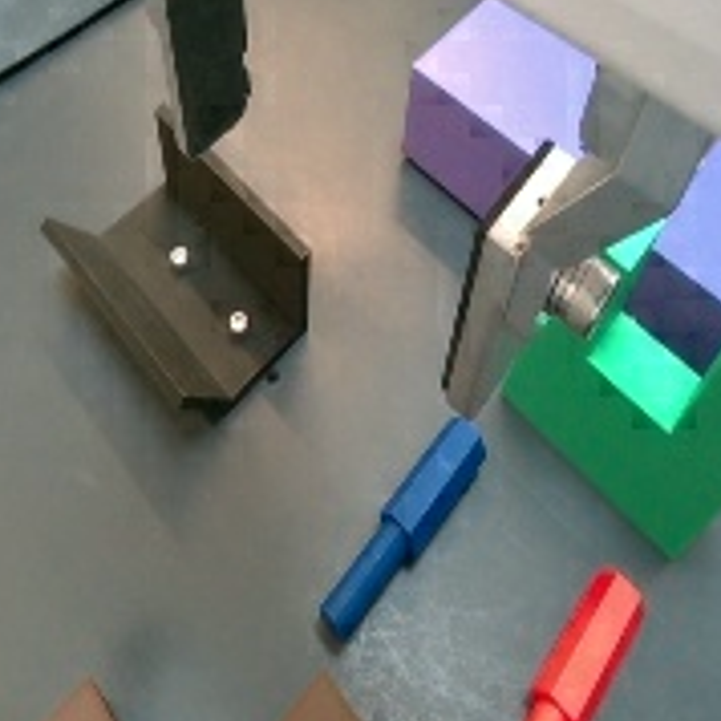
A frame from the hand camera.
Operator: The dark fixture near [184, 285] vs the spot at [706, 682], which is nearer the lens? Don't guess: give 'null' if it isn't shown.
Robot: The spot at [706, 682], it seems.
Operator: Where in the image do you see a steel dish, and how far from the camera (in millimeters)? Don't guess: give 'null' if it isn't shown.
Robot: null
